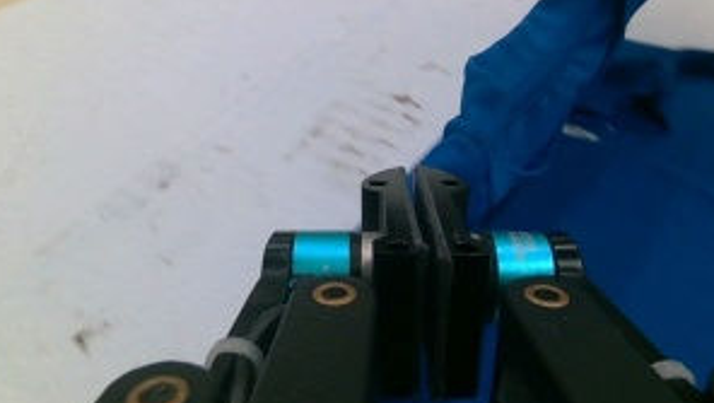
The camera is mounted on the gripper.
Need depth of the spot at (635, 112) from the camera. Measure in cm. 26.2
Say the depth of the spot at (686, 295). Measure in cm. 19.8
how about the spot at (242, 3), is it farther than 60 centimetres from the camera nope
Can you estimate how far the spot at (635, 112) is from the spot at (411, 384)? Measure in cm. 23.2
